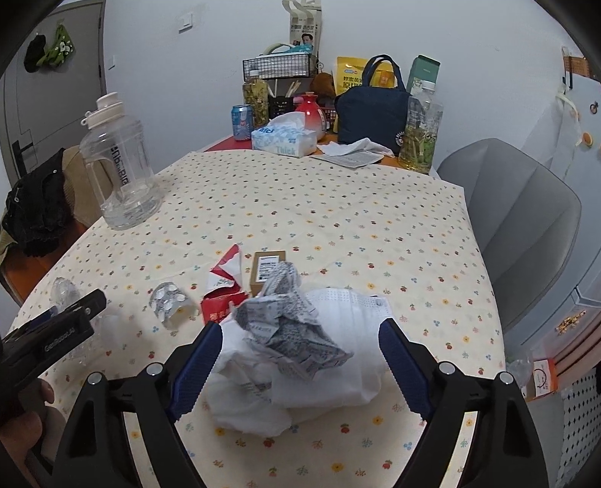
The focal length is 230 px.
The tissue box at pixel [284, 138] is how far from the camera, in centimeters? 49.0 cm.
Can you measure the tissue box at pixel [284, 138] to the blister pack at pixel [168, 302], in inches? 16.9 in.
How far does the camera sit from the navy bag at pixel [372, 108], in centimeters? 51.3 cm.
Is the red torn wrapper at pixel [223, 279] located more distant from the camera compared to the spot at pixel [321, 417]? Yes.
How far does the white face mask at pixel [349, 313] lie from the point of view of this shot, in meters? 0.170 m.
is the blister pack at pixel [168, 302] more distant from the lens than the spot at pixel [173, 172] No.
